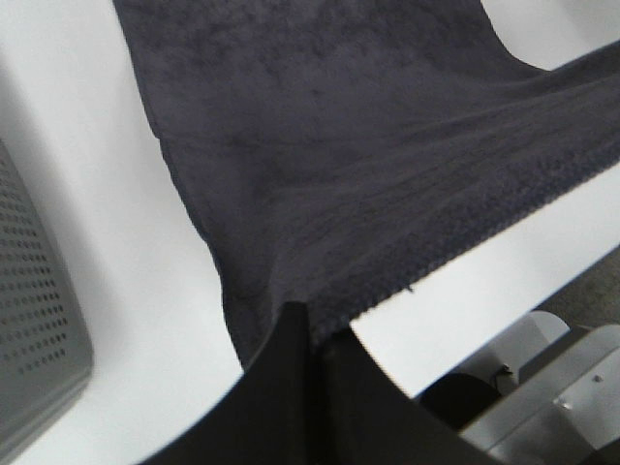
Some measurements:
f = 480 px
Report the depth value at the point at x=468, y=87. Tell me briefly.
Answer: 43.4 cm or so.
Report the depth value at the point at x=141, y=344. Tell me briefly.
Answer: 40.2 cm or so.
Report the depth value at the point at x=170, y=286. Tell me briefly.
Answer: 40.9 cm or so.
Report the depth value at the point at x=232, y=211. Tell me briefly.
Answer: 40.9 cm or so.
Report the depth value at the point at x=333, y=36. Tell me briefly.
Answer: 43.5 cm or so.
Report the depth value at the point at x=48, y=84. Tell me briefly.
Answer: 42.5 cm or so.
